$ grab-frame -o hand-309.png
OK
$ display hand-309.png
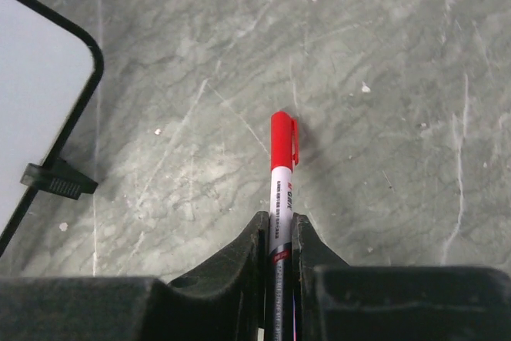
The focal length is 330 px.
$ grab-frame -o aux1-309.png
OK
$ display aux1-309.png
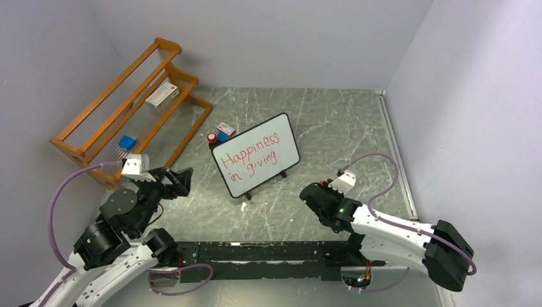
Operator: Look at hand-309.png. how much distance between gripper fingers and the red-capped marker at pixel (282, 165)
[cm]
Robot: 3.2
